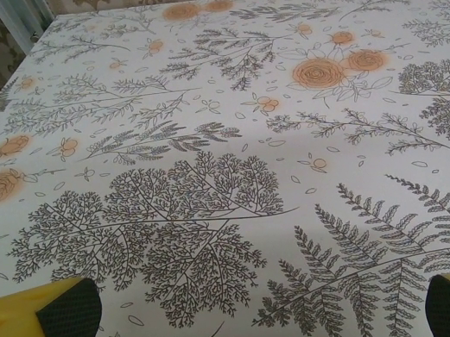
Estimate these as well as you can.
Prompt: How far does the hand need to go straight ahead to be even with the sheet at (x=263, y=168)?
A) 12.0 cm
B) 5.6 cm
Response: A

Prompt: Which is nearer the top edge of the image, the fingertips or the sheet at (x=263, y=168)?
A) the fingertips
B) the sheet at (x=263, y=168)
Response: B

